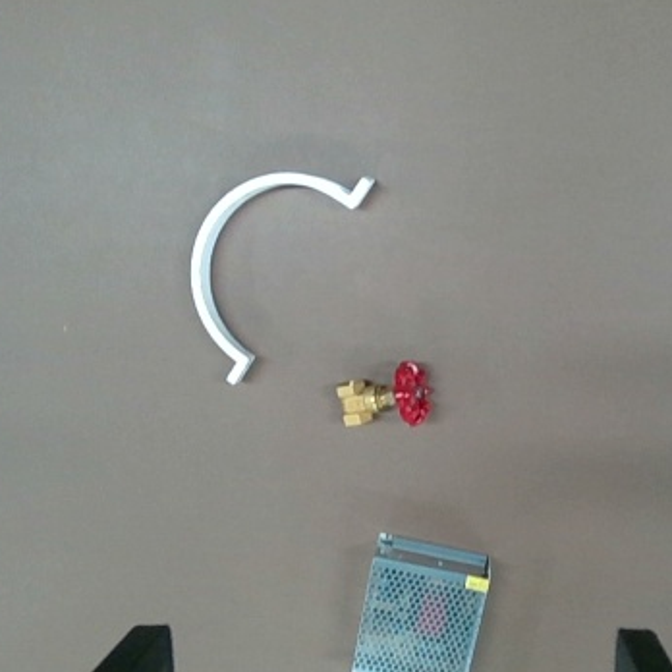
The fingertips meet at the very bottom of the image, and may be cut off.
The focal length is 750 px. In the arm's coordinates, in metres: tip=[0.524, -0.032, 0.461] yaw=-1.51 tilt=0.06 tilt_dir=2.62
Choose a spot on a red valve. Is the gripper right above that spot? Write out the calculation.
Red valve: at (410, 389)
Spot straight below the gripper: (447, 383)
Offset right in the picture ≈ -0.027 m
Offset up in the picture ≈ 0.002 m
Picture right, in the arm's axes = (cos(yaw), sin(yaw)) = (cos(-1.51), sin(-1.51)) = (0.061, -0.998)
Picture up, in the arm's axes = (-sin(yaw), cos(yaw)) = (0.998, 0.061)
Move = offset right × picture right + offset up × picture up = -0.027 × (0.061, -0.998) + 0.002 × (0.998, 0.061) = (0.000, 0.027) m
Goal = tip + move = (0.524, -0.032) + (0.000, 0.027) = (0.524, -0.005) m
Length of the move = √(0.000² + 0.027²) = 0.027 m
Lined up (within 0.02 m)? 0.027 ≥ 0.02, so no
